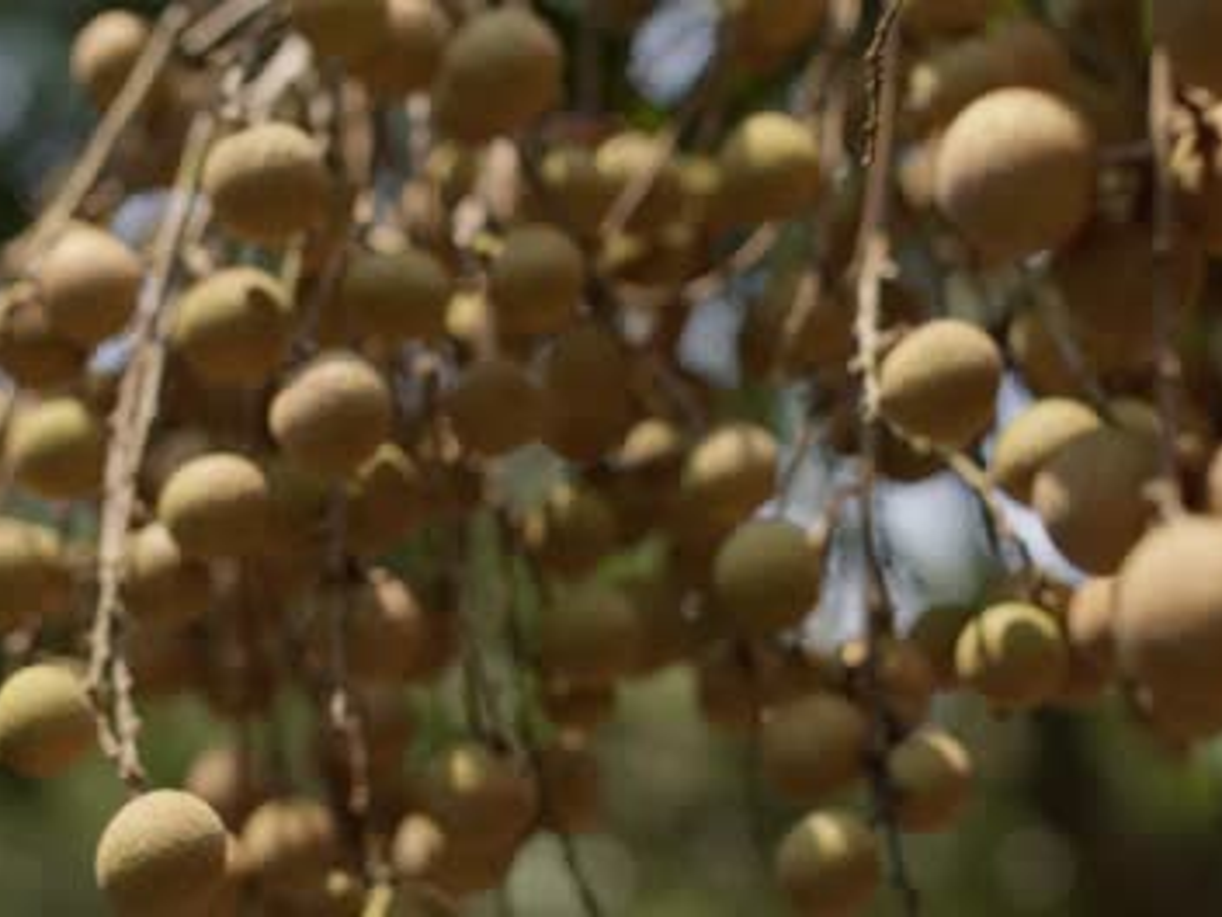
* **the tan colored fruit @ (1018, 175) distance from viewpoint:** 45.8 centimeters
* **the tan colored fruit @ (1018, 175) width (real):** 2.5 centimeters
